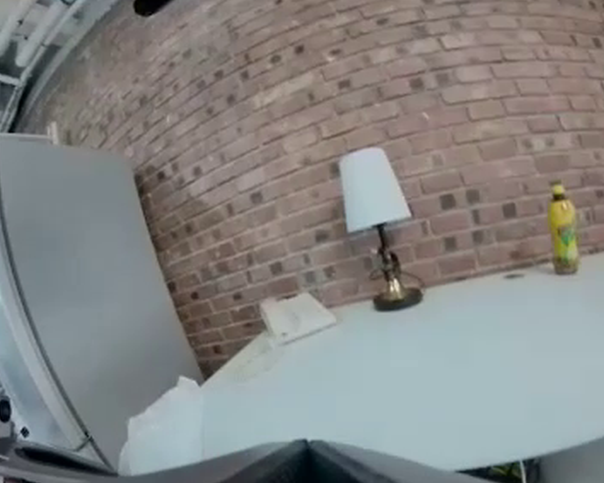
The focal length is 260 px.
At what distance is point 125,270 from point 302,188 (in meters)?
0.622

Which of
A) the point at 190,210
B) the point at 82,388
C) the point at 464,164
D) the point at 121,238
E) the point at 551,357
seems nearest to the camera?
the point at 551,357

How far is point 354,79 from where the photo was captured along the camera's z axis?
0.749m

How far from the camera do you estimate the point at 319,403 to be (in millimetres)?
301

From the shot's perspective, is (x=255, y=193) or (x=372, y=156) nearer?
(x=372, y=156)

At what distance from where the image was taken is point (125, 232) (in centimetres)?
80.2

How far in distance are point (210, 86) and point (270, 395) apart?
3.245 ft

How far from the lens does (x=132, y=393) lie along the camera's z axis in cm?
59.6

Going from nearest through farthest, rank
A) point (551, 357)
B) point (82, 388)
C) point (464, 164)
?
point (551, 357) < point (82, 388) < point (464, 164)

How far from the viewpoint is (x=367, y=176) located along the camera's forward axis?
591 millimetres

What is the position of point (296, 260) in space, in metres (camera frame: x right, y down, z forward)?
(-0.019, 0.058, 0.821)

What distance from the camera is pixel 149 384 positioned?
66.1 cm

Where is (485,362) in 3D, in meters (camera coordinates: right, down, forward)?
(0.251, 0.150, 0.273)

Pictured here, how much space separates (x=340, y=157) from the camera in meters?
0.770

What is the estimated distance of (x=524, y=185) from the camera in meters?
0.626

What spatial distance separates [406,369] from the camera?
12.80 inches

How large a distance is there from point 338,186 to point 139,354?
0.800 metres

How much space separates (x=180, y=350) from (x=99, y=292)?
0.358m

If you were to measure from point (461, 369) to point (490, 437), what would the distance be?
0.133 meters

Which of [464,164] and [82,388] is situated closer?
[82,388]

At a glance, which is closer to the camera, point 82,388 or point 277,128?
point 82,388

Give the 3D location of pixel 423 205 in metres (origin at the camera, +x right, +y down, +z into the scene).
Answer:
(0.345, -0.114, 0.711)

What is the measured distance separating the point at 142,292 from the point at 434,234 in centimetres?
94.1
